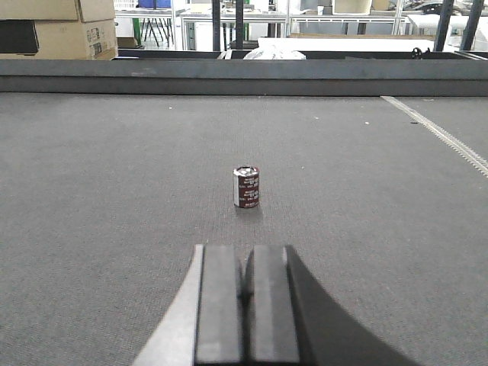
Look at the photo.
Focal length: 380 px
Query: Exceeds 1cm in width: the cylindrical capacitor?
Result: Yes
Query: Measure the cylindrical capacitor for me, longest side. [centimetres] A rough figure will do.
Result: 5cm
